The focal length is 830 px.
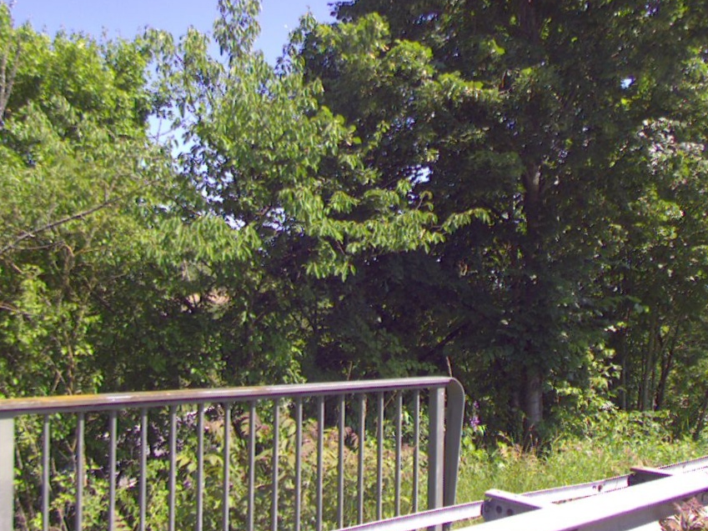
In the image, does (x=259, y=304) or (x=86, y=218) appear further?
(x=259, y=304)

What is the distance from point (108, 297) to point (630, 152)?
5.88 meters

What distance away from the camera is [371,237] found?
26.1 feet

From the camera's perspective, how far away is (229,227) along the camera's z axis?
8.17 metres

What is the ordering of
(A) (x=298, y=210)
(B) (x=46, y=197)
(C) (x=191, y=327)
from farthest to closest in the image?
(C) (x=191, y=327) > (A) (x=298, y=210) > (B) (x=46, y=197)

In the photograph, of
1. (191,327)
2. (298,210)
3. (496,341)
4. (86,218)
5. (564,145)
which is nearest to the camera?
(86,218)

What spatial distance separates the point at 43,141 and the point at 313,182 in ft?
9.74

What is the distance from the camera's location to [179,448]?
826cm

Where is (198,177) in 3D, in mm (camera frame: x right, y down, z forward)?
(-1585, -860, 8365)

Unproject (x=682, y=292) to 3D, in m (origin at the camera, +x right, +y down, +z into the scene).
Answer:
(5.81, 0.48, 15.12)

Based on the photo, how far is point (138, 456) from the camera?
409 inches

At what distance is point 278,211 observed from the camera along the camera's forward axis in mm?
8175

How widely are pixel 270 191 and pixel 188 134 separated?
956 mm

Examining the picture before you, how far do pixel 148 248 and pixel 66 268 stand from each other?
1.04m

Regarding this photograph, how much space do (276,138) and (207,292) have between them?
2712 millimetres

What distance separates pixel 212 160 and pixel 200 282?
1.31m

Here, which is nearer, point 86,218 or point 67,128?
point 86,218

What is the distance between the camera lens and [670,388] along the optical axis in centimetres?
1813

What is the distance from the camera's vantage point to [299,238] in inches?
348

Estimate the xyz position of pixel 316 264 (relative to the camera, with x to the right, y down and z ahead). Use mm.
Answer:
(-388, -3, 8217)

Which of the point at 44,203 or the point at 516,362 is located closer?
the point at 44,203

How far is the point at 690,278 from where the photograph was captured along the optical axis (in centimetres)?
1464

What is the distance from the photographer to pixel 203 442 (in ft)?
29.0
